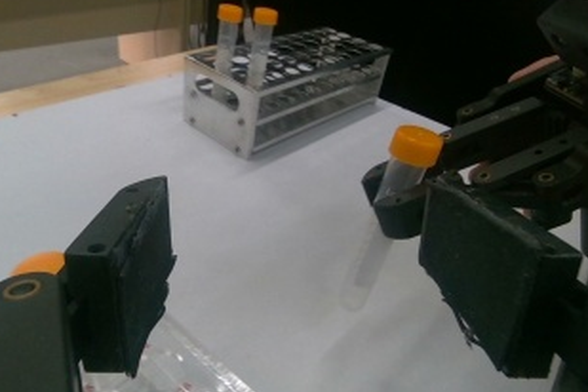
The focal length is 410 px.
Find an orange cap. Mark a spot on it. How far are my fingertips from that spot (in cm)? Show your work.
Where the fingertips would meet: pixel (290, 207), depth ≈ 11.2 cm
Orange cap: pixel (415, 145), depth ≈ 17.7 cm
Forward = object depth − fingertip depth = 17.7 − 11.2 = 6.5 cm
Right of the fingertips ≈ 6.0 cm
Down from the fingertips ≈ -2.5 cm
Total distance = √(forward² + right² + down²) = √(6.5² + 6.0² + (-2.5)²) = 9.2 cm
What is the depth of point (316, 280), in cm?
29.9
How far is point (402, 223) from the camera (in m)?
0.190
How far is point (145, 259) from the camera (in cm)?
8.5
